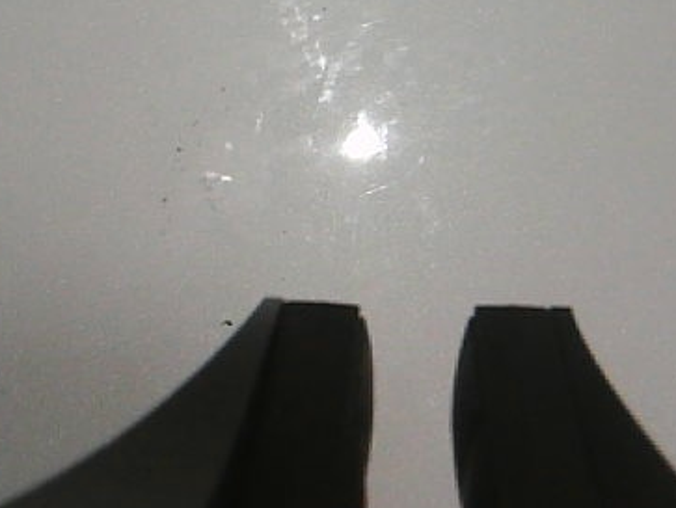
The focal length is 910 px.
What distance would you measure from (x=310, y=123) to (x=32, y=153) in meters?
0.101

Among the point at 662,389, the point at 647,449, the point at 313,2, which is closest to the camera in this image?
the point at 647,449

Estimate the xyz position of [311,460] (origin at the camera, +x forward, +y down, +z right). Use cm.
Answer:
(8.7, 1.9, -0.2)

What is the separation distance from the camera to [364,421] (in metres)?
0.095

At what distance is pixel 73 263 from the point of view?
0.324m

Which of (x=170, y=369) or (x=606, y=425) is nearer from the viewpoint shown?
(x=606, y=425)

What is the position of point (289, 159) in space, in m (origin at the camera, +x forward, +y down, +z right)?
(0.333, -0.035, -0.018)

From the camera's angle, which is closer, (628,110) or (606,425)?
(606,425)

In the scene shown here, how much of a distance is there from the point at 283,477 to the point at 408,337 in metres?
0.219

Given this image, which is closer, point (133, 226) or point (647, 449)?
point (647, 449)

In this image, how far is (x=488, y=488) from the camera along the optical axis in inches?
3.21

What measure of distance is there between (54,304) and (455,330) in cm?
13.3

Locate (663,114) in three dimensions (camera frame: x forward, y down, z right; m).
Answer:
(0.327, -0.051, 0.120)

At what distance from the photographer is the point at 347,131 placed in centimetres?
33.5

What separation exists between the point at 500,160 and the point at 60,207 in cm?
15.7

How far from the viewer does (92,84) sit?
1.162 feet

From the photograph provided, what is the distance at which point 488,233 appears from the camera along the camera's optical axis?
1.028 ft

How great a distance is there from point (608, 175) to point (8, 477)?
0.218 meters

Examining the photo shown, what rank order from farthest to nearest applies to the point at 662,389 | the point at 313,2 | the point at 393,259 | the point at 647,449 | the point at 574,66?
the point at 313,2 → the point at 574,66 → the point at 393,259 → the point at 662,389 → the point at 647,449

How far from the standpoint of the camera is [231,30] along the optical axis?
1.178ft

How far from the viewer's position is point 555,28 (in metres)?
0.346

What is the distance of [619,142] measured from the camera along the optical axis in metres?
0.324

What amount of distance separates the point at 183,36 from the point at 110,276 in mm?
102
